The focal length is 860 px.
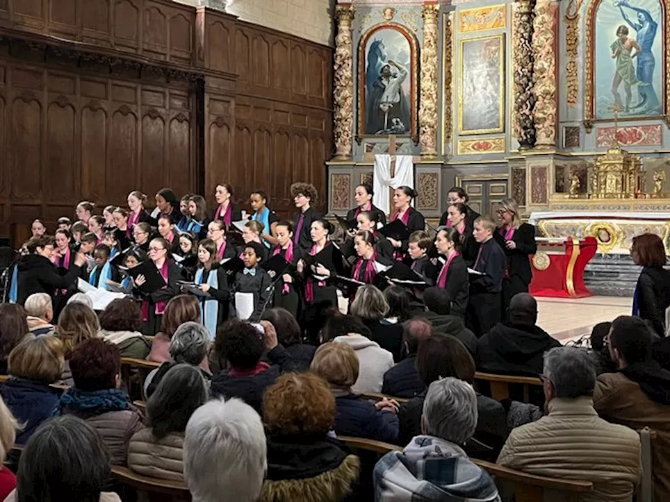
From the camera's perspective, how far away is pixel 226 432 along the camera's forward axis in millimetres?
2600

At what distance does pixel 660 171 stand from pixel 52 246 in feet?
40.8

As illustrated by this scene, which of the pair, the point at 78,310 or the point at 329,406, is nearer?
the point at 329,406

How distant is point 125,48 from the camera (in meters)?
14.5

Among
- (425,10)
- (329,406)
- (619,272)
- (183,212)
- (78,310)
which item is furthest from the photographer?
(425,10)

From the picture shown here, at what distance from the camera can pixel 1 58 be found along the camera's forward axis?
12.9m

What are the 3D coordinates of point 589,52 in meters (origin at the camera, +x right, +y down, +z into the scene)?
(5.20, -4.07, 17.80)

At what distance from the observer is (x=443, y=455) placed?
9.22ft

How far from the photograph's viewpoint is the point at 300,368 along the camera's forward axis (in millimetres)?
4599

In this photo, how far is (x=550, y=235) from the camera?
16.5m

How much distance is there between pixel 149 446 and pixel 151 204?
1231 centimetres

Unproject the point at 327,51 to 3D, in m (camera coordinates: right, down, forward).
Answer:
(-0.16, -4.48, 19.42)

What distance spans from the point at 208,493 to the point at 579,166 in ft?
54.1

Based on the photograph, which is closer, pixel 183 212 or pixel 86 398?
pixel 86 398

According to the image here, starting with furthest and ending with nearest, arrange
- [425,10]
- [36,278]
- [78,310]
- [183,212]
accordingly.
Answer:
[425,10], [183,212], [36,278], [78,310]

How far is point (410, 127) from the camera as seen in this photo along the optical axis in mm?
19392

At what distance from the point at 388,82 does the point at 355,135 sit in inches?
54.7

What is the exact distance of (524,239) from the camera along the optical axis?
27.9ft

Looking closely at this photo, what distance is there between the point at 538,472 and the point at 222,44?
14.2 meters

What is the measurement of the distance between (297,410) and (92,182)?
40.0 feet

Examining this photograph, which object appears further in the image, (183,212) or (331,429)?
(183,212)

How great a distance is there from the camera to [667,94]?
17.0 m

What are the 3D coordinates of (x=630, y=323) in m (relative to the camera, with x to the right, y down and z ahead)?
(1.40, 0.34, 4.12)
